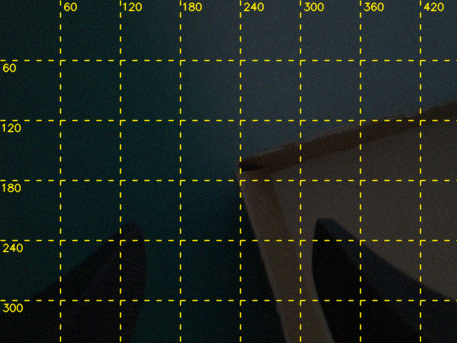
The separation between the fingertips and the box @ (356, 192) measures 19 cm.
